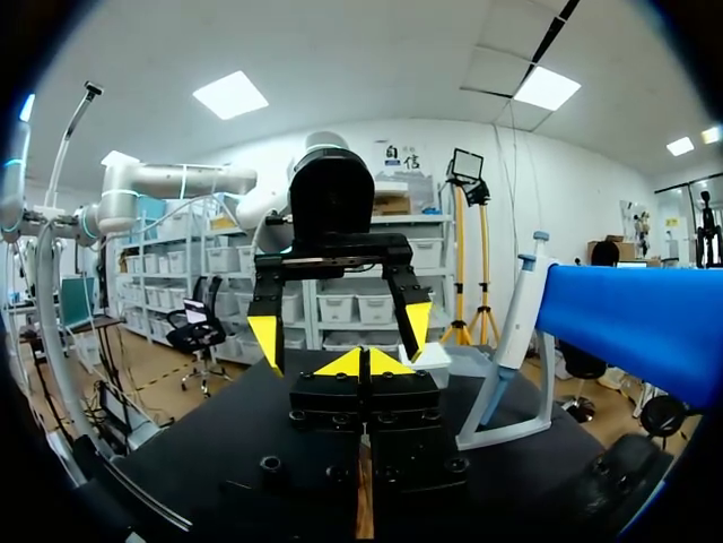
1. Give me the direct distance from the point at (418, 175) to the point at (407, 160).
[A] 0.21 m
[B] 0.10 m
[A] 0.21 m
2. Next: the point at (525, 277) or the point at (513, 136), which is closer to the camera?
[A] the point at (513, 136)
[B] the point at (525, 277)
[B] the point at (525, 277)
3. Is the point at (343, 103) set back farther from the camera than the point at (218, 238)?
[A] Yes
[B] No
[B] No
4. The point at (218, 238) is how far from the point at (464, 363)?
[A] 1.50 m
[B] 2.77 m
[B] 2.77 m
